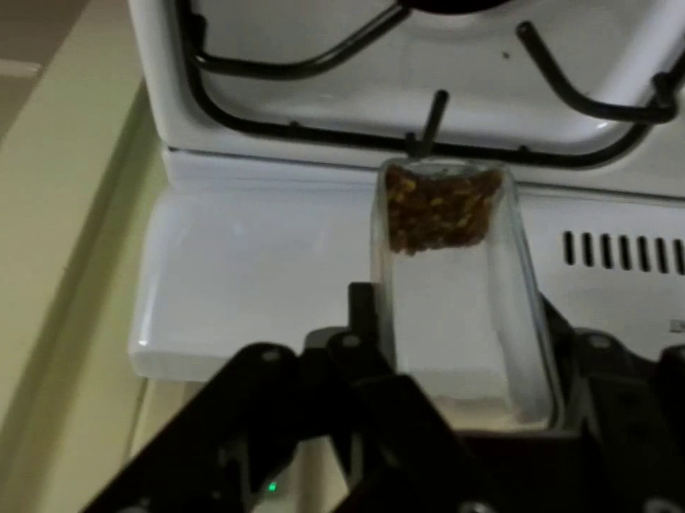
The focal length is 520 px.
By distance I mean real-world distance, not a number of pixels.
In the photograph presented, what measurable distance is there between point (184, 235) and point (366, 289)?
15.0 centimetres

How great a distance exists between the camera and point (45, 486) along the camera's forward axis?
11.39 inches

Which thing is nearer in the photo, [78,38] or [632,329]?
[632,329]

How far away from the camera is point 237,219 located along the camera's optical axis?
0.280 m

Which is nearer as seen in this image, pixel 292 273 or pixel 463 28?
pixel 463 28

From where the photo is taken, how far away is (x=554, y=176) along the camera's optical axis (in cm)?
29.5

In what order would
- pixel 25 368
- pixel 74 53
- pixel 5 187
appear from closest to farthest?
pixel 25 368
pixel 5 187
pixel 74 53

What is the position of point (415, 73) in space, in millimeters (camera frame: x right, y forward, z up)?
(35, 253, 88)

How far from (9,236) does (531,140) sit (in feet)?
1.142

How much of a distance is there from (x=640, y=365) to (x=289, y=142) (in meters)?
0.198

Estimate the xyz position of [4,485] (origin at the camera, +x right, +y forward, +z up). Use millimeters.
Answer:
(-184, 286, -125)

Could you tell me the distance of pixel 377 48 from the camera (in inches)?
9.57

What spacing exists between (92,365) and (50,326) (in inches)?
1.44

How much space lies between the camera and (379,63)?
24.9cm

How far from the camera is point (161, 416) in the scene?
0.318 meters

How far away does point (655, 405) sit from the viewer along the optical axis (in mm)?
95

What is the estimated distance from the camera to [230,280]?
0.266 meters

